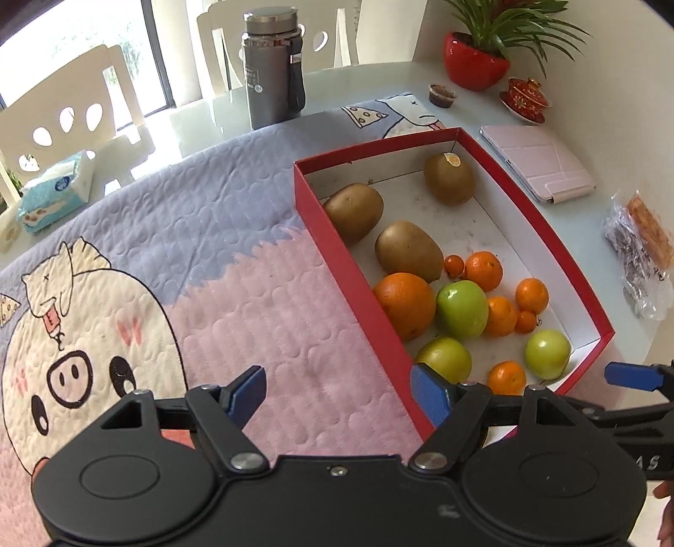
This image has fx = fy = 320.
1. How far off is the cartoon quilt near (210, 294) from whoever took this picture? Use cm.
28.5
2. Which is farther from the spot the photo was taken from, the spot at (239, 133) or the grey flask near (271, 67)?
spot at (239, 133)
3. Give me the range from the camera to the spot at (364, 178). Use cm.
34.2
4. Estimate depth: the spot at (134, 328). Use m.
0.263
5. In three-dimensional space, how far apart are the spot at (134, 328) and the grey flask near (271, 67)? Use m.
0.345
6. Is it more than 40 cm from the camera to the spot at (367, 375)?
no
